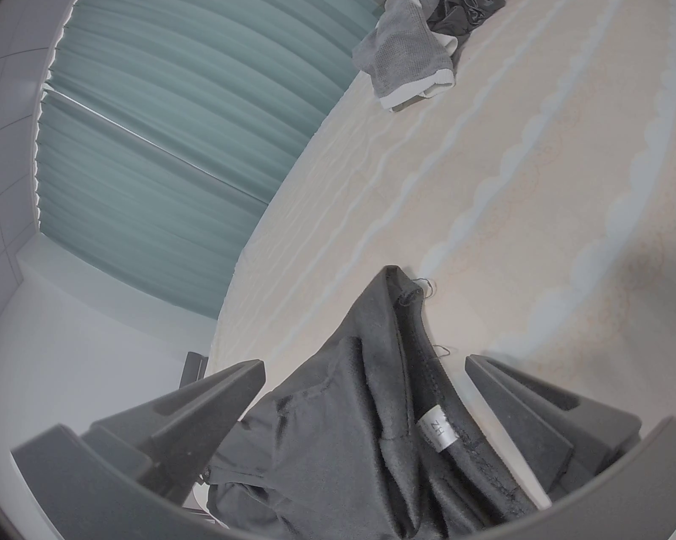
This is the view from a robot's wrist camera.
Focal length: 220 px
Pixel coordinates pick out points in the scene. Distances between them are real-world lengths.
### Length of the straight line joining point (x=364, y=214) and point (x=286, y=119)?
142.4 cm.

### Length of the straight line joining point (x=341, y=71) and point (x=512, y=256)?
161.0 cm.

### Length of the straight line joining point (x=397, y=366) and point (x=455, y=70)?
33.2 cm.

